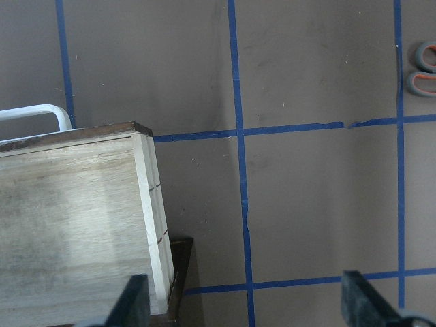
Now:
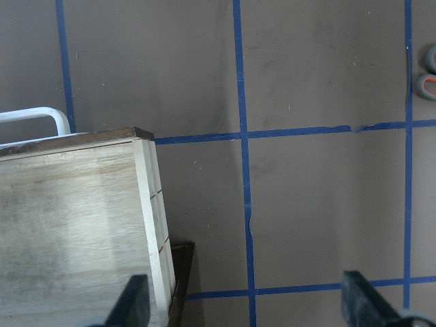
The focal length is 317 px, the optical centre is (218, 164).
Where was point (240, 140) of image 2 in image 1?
[236, 137]
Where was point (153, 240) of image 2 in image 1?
[152, 231]
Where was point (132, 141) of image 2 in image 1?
[131, 136]
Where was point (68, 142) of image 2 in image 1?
[70, 136]
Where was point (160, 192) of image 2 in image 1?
[159, 186]
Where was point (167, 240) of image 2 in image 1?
[166, 232]
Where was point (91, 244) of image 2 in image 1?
[92, 237]
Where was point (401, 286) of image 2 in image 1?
[396, 279]
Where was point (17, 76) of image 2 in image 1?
[19, 77]
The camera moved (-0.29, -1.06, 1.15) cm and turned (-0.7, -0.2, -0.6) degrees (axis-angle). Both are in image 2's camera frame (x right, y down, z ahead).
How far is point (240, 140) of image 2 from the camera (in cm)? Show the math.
Match in image 1: (236, 137)
Lens distortion: small
Corrected for the turn = (236, 137) rotated by (0.7, 0.2, 0.6) degrees = (237, 133)
Shift in y = 133 - 140 = -7 px, too small to triangulate
Estimated depth ≈ 45.3 cm
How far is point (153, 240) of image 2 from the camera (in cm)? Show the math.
Match in image 1: (152, 231)
Lens distortion: small
Corrected for the turn = (152, 231) rotated by (0.7, 0.2, 0.6) degrees = (153, 226)
Shift in y = 226 - 240 = -14 px
Pixels from centre = 226 - 164 = 62 px
Depth = (focal length * move down - pixels from centre * move ahead) / shift = (317 * (-1.06) - 62 * 1.15) / (-14) = (-336.02 - 71.3) / (-14) = -407.32 / (-14) = 29.1 cm
